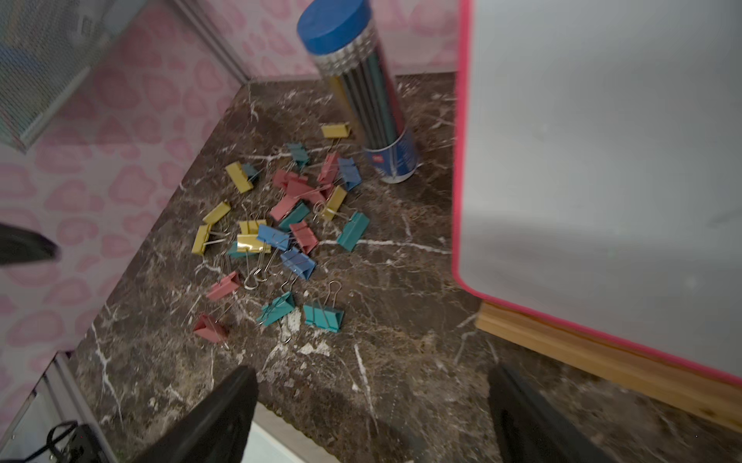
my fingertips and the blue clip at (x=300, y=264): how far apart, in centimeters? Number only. 29.0
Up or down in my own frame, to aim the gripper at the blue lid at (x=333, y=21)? up
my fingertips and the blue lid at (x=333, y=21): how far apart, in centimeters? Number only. 24.1
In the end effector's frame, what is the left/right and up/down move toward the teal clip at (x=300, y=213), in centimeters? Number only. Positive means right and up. (-11.2, -7.2)
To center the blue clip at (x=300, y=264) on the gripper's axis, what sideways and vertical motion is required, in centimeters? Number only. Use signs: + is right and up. (-9.9, -11.4)
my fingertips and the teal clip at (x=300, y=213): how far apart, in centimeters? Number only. 34.7
